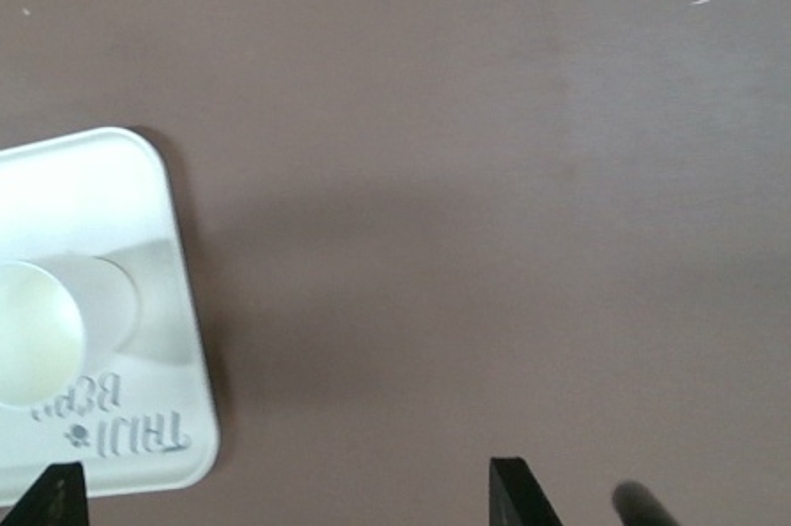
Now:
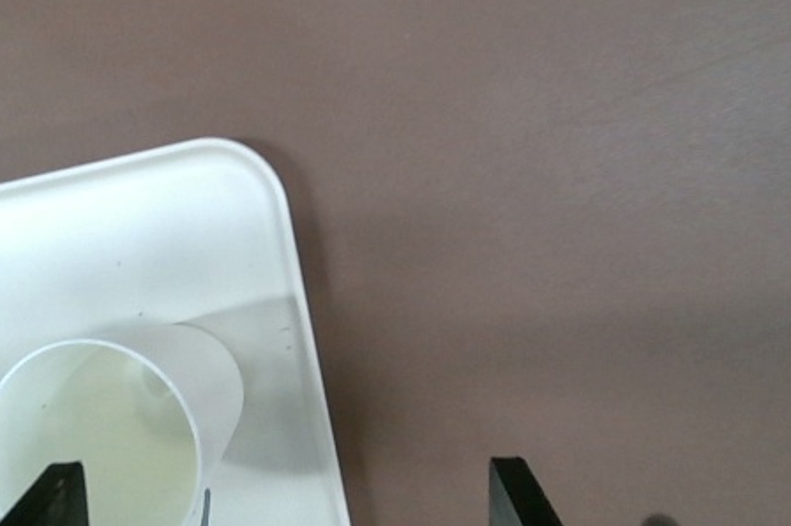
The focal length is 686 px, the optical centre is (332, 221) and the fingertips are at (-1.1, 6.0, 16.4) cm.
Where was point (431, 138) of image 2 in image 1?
[267, 126]
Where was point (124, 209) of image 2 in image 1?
[54, 176]
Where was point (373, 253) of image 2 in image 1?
[226, 208]
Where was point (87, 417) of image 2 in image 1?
[23, 319]
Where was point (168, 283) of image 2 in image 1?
[86, 229]
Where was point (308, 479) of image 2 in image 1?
[183, 367]
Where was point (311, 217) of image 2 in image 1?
[184, 182]
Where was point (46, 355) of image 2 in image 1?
out of view
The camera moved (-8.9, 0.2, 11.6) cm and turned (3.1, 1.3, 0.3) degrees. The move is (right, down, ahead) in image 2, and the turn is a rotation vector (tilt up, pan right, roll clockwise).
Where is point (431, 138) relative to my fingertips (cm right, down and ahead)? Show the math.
Match in image 1: (267, 126)
Lens distortion: small
Corrected for the turn = (267, 126) rotated by (-3.1, -1.3, -0.3) degrees = (251, 164)
Disparity in x = 251 - 431 = -180 px
Pixels from centre = 251 - 332 = -81 px
Depth = (focal length × move right - pixels from centre × move ahead) / disparity = (686 × (-8.9) - (-81) × 11.6) / (-180) = (-6105.4 - (-939.6)) / (-180) = -5165.8 / (-180) = 28.7 cm
Right of the camera = (x - centre x) × depth / focal length = (431 - 332) × 28.7 / 686 = 4.1 cm
Down from the camera = (y - centre y) × depth / focal length = (138 - 221) × 28.7 / 686 = -3.5 cm
Offset = (right, down, depth) - fingertips = (4.1, -3.5, 28.7) - (-1.1, 6.0, 16.4) = (5.2, -9.5, 12.3) cm
Would the fingertips close on that exact spot? no
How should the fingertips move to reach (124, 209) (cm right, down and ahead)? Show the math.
Match in image 1: (54, 176)
Lens distortion: small
Corrected for the turn = (54, 176) rotated by (-3.1, -1.3, -0.3) degrees = (36, 214)
Disparity in x = 36 - 124 = -88 px
Pixels from centre = 36 - 332 = -296 px
Depth = (focal length × move right - pixels from centre × move ahead) / disparity = (686 × (-8.9) - (-296) × 11.6) / (-88) = (-6105.4 - (-3433.6)) / (-88) = -2671.8 / (-88) = 30.4 cm
Right of the camera = (x - centre x) × depth / focal length = (124 - 332) × 30.4 / 686 = -9.2 cm
Down from the camera = (y - centre y) × depth / focal length = (209 - 221) × 30.4 / 686 = -0.5 cm
Offset = (right, down, depth) - fingertips = (-9.2, -0.5, 30.4) - (-1.1, 6.0, 16.4) = (-8.1, -6.5, 14.0) cm
Would the fingertips close on that exact spot? no
